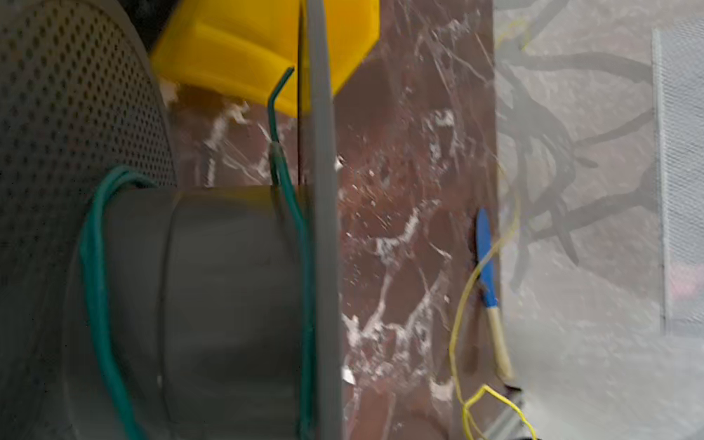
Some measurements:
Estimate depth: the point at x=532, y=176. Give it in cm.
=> about 75.9 cm
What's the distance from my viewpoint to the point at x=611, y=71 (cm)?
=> about 69.4 cm
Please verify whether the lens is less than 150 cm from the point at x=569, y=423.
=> yes
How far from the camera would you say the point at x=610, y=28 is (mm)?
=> about 694 mm
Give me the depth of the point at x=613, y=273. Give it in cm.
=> about 70.1 cm
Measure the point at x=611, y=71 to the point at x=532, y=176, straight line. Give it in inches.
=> about 6.9 in
